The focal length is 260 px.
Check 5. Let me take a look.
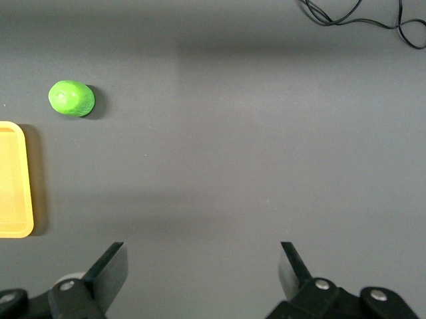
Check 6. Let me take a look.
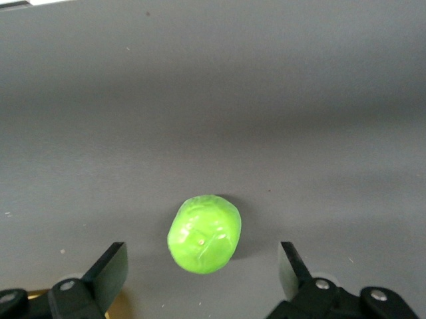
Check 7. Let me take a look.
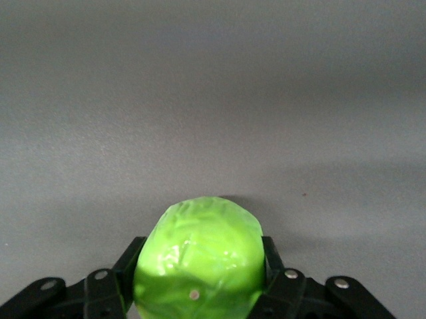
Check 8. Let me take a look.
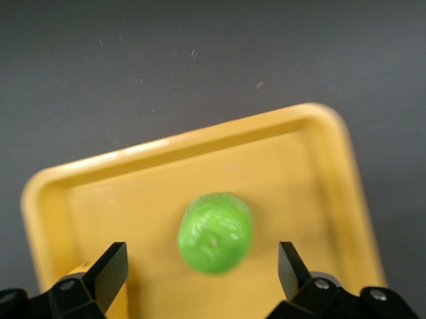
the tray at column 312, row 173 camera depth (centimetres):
27.9
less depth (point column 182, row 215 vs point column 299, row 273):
point column 299, row 273
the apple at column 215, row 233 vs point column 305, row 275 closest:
point column 305, row 275
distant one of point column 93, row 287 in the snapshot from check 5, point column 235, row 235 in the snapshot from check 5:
point column 235, row 235 in the snapshot from check 5
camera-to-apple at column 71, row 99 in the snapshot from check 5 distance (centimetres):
49.6
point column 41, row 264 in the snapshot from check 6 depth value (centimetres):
29.3
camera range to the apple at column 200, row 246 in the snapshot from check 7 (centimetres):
11.4
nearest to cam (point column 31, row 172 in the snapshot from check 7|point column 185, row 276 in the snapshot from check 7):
point column 185, row 276 in the snapshot from check 7
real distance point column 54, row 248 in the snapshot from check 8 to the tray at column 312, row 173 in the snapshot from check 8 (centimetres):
28.0
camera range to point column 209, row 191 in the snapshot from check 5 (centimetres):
57.9
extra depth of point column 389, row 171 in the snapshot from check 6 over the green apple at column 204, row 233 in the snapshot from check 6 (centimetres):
6.4
